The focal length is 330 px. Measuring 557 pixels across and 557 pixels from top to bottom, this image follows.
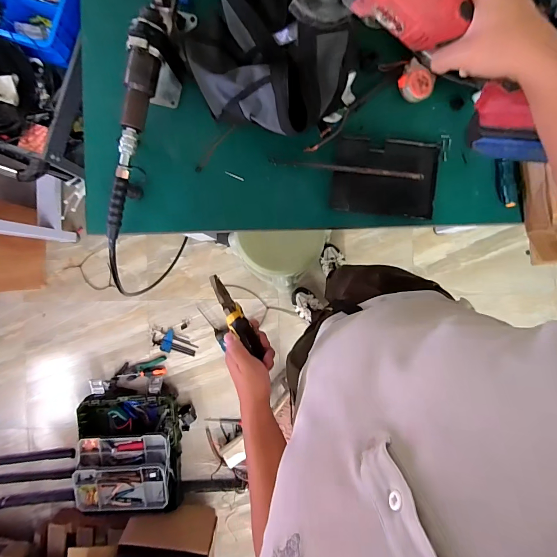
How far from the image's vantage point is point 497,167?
666 millimetres

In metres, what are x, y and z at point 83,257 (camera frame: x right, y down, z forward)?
(-0.919, -0.099, 1.524)

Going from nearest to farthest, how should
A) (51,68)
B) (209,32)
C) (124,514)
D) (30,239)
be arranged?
(209,32) → (51,68) → (30,239) → (124,514)

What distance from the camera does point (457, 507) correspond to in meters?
0.20

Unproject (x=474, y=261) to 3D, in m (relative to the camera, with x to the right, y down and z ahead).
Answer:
(0.844, -0.077, 1.472)

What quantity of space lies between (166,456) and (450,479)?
4.748 feet

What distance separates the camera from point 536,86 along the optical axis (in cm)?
33.8

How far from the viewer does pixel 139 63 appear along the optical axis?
572 millimetres

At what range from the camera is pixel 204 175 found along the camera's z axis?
67.5 centimetres

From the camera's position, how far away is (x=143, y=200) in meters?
0.66

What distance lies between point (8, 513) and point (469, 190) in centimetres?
218.7

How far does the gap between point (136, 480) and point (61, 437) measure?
536 millimetres

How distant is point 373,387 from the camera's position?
1.070 feet

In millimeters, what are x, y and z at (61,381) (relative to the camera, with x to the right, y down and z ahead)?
(-1047, 495, 1559)

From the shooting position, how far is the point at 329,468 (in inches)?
10.74

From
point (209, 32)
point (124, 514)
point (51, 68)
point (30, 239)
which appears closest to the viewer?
point (209, 32)

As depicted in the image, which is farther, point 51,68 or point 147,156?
point 51,68

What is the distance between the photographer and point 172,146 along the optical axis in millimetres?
670

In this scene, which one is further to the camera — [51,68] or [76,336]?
[76,336]

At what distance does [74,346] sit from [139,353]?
33.4 cm

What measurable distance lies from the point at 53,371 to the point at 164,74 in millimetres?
1481

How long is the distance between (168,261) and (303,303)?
2.131 feet
